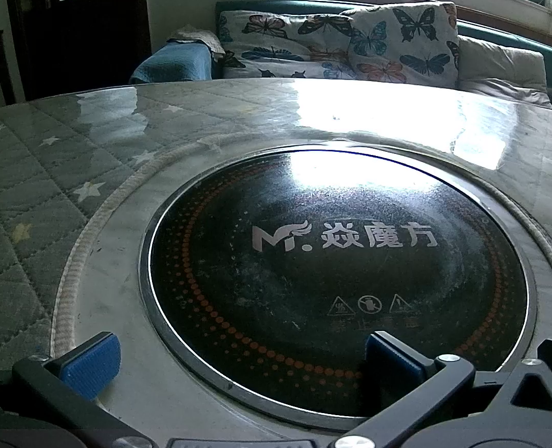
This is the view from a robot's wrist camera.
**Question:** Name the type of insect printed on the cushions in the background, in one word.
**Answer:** Butterflies

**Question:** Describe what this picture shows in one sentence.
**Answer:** A gripper with blue-padded fingers is in front of a round black glass panel with a metallic rim, set in a table partly covered with a star-patterned quilted cloth, with a sofa and patterned cushions behind it.

**Question:** The spot at pixel (490, 39) farther than the round black cooktop at (337, 278) by? (in meters) Digits only.
**Answer:** 1.516

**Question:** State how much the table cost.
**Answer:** I can't tell the table's price from this photo.

**Question:** Between the spot at pixel (370, 311) and the point at (174, 65), what's closest to the camera?
**Answer:** spot at pixel (370, 311)

**Question:** What distance separates the point at (174, 65) from the round black cooktop at (337, 278)? (in meters) Digits only.
**Answer:** 1.183

